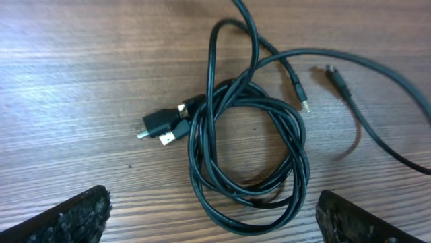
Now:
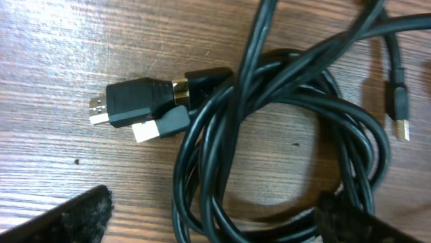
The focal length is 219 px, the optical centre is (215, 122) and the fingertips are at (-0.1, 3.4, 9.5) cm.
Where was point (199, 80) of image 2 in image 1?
[190, 103]
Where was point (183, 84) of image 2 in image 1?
[183, 106]
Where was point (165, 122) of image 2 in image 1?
[177, 130]
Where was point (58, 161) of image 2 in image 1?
[119, 168]
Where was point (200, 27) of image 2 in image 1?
[184, 78]
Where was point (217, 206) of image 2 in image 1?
[215, 165]
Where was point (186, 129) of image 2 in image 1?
[188, 132]
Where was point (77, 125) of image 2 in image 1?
[128, 144]
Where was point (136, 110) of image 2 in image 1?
[162, 125]
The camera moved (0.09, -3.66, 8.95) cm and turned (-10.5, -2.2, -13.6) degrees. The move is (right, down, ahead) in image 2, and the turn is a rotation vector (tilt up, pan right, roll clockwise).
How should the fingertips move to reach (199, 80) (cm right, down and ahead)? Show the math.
Same point in image 1: (190, 103)
Lens distortion: small
Without the rotation = (190, 103) rotated by (10.5, 2.2, 13.6) degrees = (208, 57)
Shift in y = 57 - 80 = -23 px
Pixels from centre = 57 - 122 = -65 px
Depth = (focal length * move down - pixels from centre * move ahead) / shift = (219 * (-3.66) - (-65) * 8.95) / (-23) = (-801.54 - (-581.75)) / (-23) = -219.79 / (-23) = 9.6 cm
Right of the camera = (x - centre x) * depth / focal length = (199 - 215) * 9.6 / 219 = -0.7 cm
Down from the camera = (y - centre y) * depth / focal length = (80 - 122) * 9.6 / 219 = -1.8 cm
From the fingertips = (right, down, depth) - fingertips = (-0.7, -1.8, 9.6) - (-0.1, 3.4, 9.5) = (-0.6, -5.2, 0.1) cm
Would the fingertips close on that exact spot? no
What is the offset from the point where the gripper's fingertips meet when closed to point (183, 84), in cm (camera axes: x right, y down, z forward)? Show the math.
Same point in image 1: (183, 106)
Lens distortion: small
Without the rotation = (183, 106) rotated by (10.5, 2.2, 13.6) degrees = (200, 59)
Shift in y = 59 - 84 = -25 px
Pixels from centre = 59 - 122 = -63 px
Depth = (focal length * move down - pixels from centre * move ahead) / shift = (219 * (-3.66) - (-63) * 8.95) / (-25) = (-801.54 - (-563.85)) / (-25) = -237.69 / (-25) = 9.5 cm
Right of the camera = (x - centre x) * depth / focal length = (183 - 215) * 9.5 / 219 = -1.4 cm
Down from the camera = (y - centre y) * depth / focal length = (84 - 122) * 9.5 / 219 = -1.6 cm
From the fingertips = (right, down, depth) - fingertips = (-1.4, -1.6, 9.5) - (-0.1, 3.4, 9.5) = (-1.3, -5.0, 0.0) cm
Would the fingertips close on that exact spot? no
